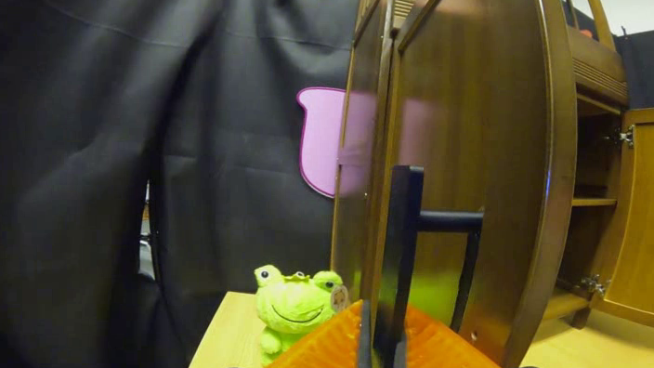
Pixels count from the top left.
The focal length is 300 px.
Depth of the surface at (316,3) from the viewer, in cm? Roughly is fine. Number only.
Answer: 68
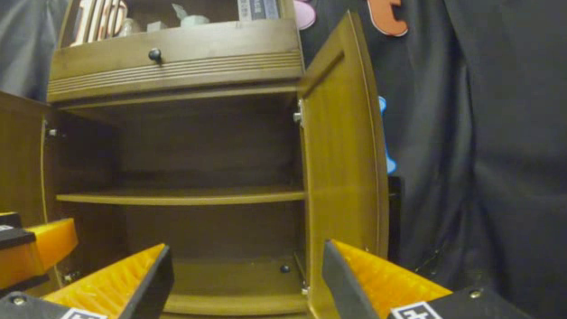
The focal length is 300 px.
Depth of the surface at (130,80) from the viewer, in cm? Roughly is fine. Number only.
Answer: 51
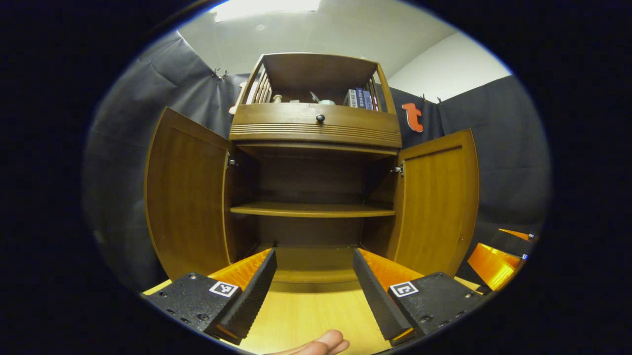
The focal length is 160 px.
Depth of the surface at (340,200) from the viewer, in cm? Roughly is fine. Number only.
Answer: 82
